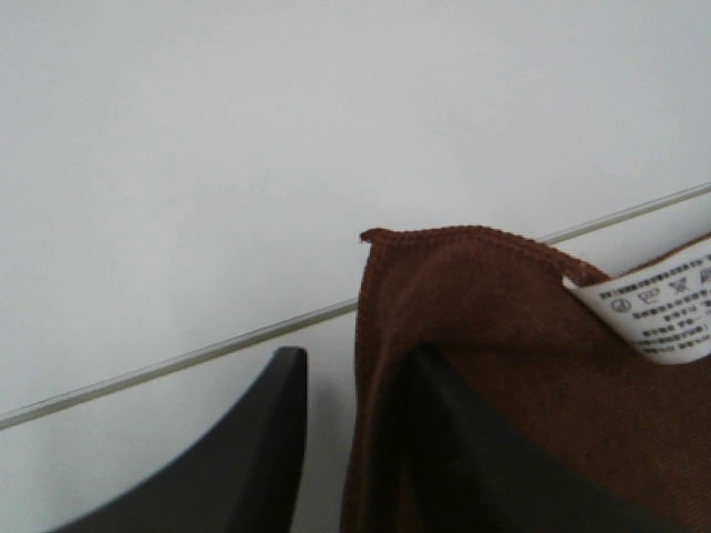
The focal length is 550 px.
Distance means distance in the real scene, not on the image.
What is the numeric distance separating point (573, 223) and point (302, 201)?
102mm

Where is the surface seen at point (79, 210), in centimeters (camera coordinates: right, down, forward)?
(-10.3, -1.2, 20.9)

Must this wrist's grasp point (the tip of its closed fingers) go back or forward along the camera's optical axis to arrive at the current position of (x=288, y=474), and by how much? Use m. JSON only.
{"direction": "back", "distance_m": 0.026}

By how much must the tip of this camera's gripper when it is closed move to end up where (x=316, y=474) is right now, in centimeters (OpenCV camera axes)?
(-1.1, 3.6, 3.9)

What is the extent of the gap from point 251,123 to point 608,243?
14.8 centimetres

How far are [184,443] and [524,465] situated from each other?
0.122 m

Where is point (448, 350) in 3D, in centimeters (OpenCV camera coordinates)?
(2.4, 2.8, 14.1)

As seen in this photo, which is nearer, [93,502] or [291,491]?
[291,491]

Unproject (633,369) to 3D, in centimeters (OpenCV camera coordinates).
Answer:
(7.8, 3.5, 15.4)

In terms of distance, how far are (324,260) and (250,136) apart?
0.222ft

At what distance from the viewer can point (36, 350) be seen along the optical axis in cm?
18.1

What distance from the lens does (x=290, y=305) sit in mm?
189

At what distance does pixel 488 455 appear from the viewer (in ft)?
0.248

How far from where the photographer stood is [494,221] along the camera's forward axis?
207 millimetres

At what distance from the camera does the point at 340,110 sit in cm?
23.6

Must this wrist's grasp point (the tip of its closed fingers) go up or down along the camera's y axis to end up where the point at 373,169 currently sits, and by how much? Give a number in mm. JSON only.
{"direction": "up", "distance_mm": 61}

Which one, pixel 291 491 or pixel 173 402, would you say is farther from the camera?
pixel 173 402

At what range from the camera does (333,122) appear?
0.232 metres

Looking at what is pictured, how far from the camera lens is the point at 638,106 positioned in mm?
236

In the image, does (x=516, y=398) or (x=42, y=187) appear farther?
(x=42, y=187)

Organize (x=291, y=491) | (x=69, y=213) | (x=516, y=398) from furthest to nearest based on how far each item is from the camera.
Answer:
(x=69, y=213), (x=516, y=398), (x=291, y=491)

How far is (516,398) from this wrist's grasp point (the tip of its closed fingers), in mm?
53

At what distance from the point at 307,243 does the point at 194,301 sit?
0.145ft

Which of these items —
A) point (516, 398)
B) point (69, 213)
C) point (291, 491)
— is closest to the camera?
point (291, 491)

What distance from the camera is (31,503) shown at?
157 millimetres

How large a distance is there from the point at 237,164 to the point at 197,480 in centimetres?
16.5

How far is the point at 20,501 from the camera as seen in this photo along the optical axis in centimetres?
15.7
